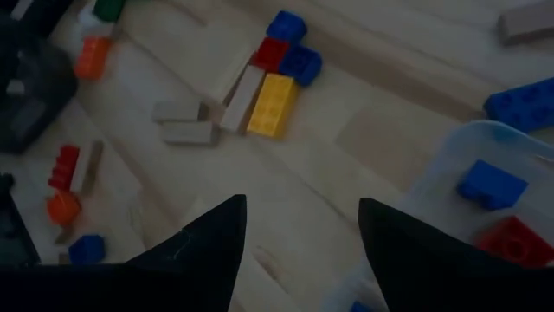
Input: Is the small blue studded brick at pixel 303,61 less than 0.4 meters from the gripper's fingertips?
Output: Yes.
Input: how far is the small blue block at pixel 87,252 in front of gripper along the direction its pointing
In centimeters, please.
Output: 18.0 centimeters along the approach axis.
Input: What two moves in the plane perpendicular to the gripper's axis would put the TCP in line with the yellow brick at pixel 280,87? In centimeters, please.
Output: The gripper should go 1.0 centimeters to the left and 2.1 centimeters up.
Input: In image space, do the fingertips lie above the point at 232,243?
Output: Yes.
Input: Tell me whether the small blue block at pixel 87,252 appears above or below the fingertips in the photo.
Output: The small blue block at pixel 87,252 appears below the fingertips in the photo.
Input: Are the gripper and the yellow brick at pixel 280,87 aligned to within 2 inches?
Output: Yes.
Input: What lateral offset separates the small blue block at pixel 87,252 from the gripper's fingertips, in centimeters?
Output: 24.4 centimeters to the left.
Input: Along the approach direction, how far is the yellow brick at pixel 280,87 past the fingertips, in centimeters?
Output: About 20.0 centimeters, forward only.
